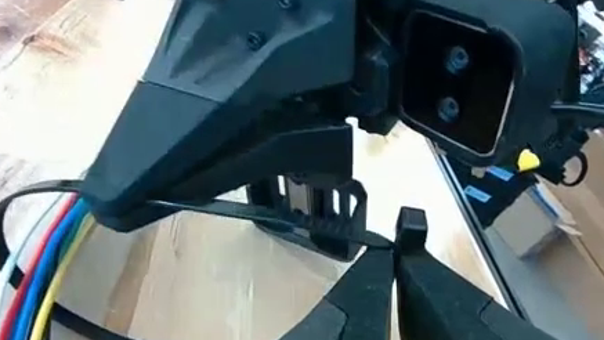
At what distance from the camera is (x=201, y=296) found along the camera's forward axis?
0.175 m

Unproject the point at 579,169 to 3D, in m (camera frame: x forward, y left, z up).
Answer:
(0.581, -0.383, 0.001)

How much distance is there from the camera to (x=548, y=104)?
0.139m

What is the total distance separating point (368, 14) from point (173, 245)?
0.386ft

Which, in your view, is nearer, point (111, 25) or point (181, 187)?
point (181, 187)

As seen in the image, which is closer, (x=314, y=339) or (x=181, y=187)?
(x=314, y=339)

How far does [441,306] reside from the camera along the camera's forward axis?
2.72 inches

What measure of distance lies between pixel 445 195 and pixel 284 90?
0.906 feet

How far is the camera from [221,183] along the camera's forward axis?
13.0cm

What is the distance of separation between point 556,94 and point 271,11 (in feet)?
0.308

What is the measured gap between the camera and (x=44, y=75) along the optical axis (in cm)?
22.9

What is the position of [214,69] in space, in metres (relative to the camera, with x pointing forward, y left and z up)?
(0.126, 0.023, 0.027)

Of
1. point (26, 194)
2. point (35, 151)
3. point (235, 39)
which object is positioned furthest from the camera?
point (35, 151)

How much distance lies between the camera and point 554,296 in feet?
7.070

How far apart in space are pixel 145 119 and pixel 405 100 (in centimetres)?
8.9

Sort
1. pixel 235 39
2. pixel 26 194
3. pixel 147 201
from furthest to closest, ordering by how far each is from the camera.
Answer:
pixel 26 194
pixel 235 39
pixel 147 201

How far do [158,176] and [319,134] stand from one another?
0.181 feet

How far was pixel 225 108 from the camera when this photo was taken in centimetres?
11.7

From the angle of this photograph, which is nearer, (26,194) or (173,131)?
(173,131)

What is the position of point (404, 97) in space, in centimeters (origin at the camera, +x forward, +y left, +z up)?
(16.0, -3.7, 2.6)

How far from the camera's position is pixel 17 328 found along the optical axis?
131 mm

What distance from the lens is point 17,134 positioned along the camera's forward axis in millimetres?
192
